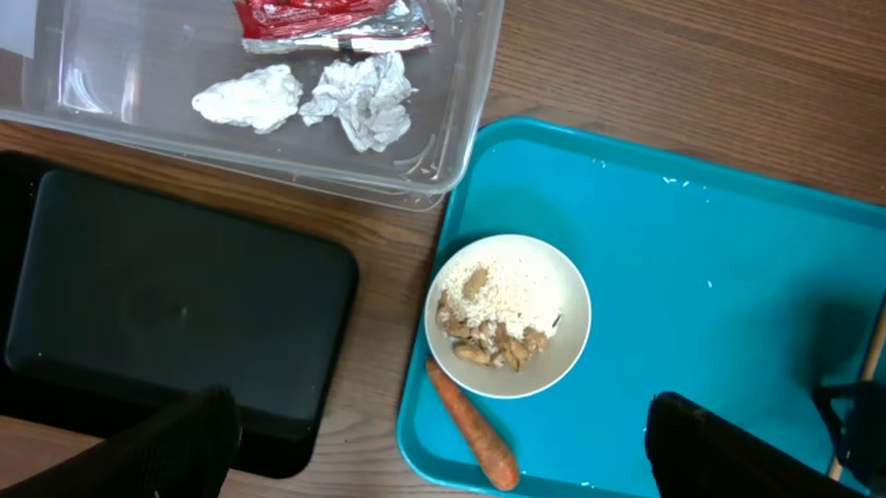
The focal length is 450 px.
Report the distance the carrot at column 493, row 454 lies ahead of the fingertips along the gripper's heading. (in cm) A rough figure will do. 17cm
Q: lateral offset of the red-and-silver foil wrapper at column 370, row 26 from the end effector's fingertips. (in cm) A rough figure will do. 5cm to the left
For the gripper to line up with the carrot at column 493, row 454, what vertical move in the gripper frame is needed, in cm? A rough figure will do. 23cm down
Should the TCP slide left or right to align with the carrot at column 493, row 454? right
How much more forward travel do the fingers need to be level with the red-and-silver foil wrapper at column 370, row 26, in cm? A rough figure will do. 27cm
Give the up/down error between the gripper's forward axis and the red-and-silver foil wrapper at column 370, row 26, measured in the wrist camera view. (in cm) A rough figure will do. 7cm up
